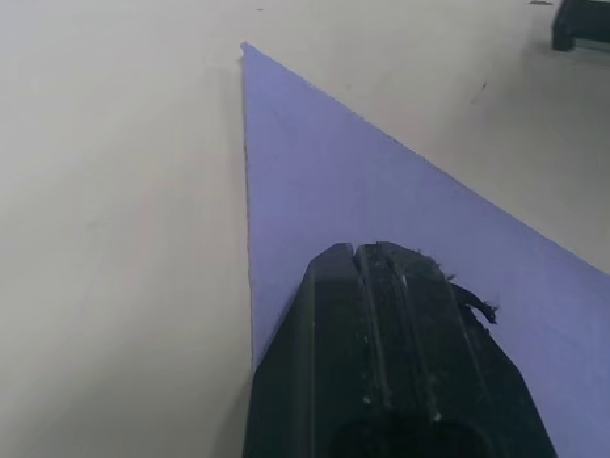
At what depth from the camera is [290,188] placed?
10.5 centimetres

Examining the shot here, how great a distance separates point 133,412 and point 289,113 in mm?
68

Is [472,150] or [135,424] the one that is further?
[472,150]

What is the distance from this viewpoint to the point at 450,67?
0.416 ft

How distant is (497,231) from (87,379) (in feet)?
0.266

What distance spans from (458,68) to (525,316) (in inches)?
2.60

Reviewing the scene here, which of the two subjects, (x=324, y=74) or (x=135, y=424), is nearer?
(x=135, y=424)

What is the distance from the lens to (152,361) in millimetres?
90

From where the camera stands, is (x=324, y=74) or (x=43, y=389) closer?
(x=43, y=389)

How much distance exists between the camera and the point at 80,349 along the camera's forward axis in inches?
3.61

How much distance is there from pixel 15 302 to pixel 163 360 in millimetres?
30

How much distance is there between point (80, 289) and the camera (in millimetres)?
97

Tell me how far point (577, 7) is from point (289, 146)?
0.277 ft

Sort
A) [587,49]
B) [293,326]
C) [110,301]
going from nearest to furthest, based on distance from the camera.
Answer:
[293,326] < [110,301] < [587,49]

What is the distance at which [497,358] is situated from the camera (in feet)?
0.216

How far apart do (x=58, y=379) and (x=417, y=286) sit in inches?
2.46

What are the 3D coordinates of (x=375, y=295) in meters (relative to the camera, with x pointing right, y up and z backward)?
(0.010, -0.009, -0.070)

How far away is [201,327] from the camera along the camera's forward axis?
0.093m

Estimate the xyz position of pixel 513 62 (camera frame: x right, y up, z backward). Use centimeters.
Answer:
(5.3, 4.3, -12.8)

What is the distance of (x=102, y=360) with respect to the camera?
91mm

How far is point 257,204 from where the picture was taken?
103mm

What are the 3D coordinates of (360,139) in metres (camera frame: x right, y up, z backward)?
(0.012, 0.020, -0.114)

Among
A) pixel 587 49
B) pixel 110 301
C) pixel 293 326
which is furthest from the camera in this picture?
pixel 587 49
